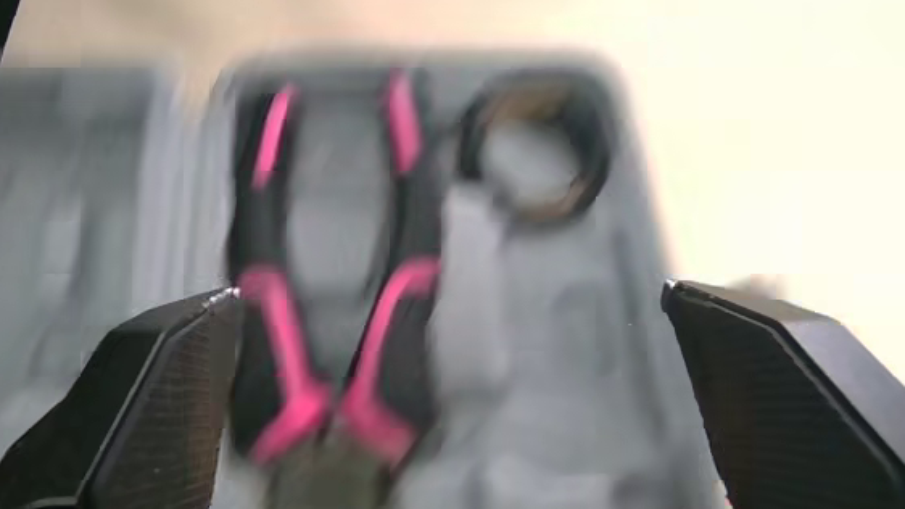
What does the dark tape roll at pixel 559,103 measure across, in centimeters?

4.6 cm

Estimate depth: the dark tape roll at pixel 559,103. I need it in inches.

7.9 in

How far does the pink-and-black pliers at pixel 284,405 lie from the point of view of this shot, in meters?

0.151 m

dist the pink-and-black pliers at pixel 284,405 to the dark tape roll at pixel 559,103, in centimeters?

12.4 cm

